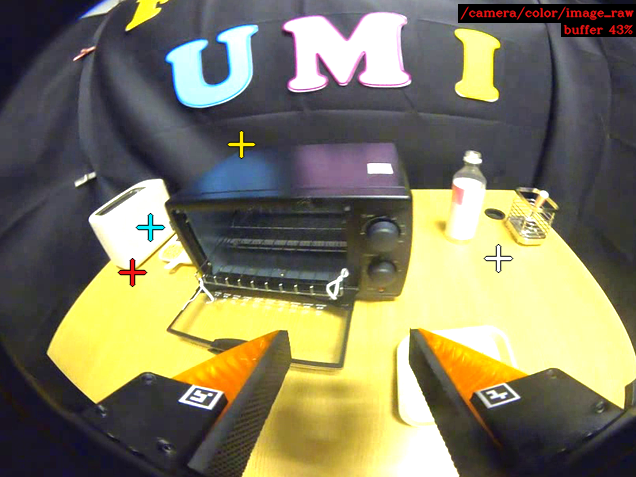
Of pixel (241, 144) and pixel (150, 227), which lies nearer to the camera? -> pixel (150, 227)
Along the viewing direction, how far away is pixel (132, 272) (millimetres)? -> 495
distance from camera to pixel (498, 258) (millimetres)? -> 379
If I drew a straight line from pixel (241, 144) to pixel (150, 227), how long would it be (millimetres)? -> 407
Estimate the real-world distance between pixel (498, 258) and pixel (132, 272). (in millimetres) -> 772
